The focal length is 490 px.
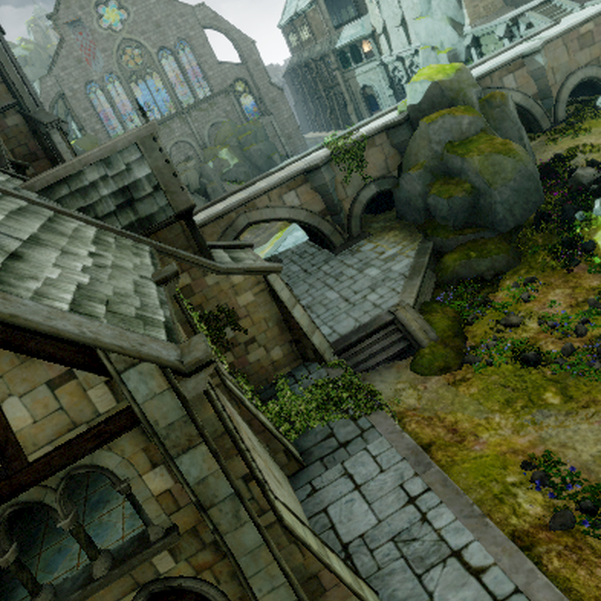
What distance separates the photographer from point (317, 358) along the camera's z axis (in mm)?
18621

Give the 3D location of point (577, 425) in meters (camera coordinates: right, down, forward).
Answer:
(6.95, 3.05, 13.88)

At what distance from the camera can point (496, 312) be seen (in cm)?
1906

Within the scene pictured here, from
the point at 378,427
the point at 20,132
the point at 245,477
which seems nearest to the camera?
the point at 245,477

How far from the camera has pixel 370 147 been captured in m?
26.1

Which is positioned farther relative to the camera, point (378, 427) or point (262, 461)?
point (378, 427)

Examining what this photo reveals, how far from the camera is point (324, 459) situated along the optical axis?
14535mm

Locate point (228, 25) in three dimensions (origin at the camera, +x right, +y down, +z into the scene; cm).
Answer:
(-816, -3120, 5110)

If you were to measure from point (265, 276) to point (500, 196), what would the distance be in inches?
435

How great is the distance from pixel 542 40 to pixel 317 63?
32.5 meters

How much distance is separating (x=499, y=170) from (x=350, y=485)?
1461 cm

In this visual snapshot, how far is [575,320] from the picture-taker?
56.1 ft

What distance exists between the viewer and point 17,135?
2012cm

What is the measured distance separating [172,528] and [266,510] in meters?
1.54

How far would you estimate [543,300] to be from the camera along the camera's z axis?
18.5m

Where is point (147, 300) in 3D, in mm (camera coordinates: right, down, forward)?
(-3193, -37, 9922)

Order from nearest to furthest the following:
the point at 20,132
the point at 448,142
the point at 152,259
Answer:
the point at 152,259
the point at 20,132
the point at 448,142

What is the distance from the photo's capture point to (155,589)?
8.39 meters

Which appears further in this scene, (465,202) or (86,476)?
(465,202)

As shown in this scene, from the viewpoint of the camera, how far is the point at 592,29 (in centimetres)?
2854

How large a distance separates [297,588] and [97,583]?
3187mm

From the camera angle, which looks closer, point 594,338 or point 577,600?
point 577,600

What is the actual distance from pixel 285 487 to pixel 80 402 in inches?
288
